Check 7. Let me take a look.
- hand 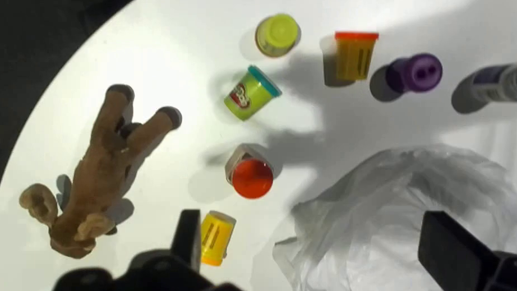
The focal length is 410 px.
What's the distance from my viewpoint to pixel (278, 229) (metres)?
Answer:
Approximately 0.558 meters.
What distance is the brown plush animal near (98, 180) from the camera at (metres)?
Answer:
Approximately 0.443 meters.
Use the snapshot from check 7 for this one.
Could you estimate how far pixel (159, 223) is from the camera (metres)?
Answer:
Approximately 0.539 meters.
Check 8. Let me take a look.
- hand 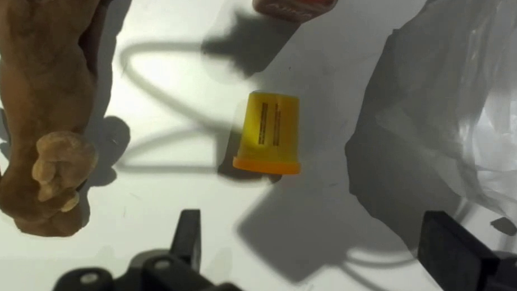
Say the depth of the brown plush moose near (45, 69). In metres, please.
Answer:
Approximately 0.227 meters.
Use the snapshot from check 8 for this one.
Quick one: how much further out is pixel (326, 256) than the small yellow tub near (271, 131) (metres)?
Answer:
Approximately 0.059 meters.
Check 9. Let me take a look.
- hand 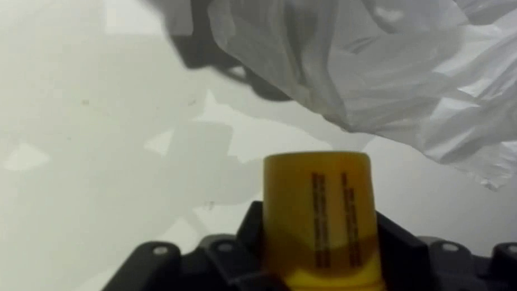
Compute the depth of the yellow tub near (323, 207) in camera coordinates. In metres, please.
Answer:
Approximately 0.124 meters.
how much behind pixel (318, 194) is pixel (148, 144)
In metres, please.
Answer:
Approximately 0.142 meters.
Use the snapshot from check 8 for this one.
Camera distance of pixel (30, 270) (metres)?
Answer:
Approximately 0.332 meters.
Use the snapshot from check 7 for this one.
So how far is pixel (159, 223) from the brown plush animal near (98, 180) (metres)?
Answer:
Approximately 0.125 meters.
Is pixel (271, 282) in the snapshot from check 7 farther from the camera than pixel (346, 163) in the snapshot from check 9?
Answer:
Yes.
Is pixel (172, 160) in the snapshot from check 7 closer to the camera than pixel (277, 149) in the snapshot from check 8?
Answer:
No.
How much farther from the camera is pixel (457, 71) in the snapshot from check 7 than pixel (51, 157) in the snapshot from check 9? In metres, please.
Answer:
0.300 meters.
